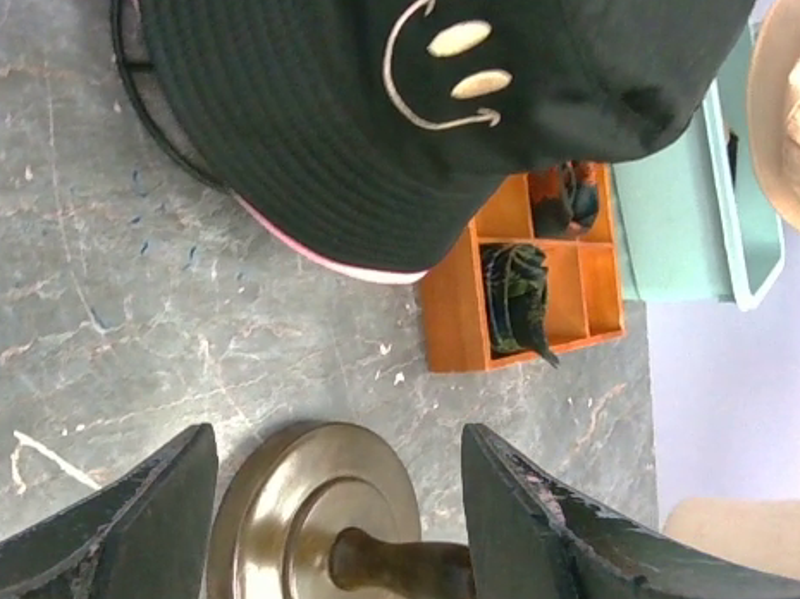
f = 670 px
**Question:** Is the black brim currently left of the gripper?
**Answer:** yes

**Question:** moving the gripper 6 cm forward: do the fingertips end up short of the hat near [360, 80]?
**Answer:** yes

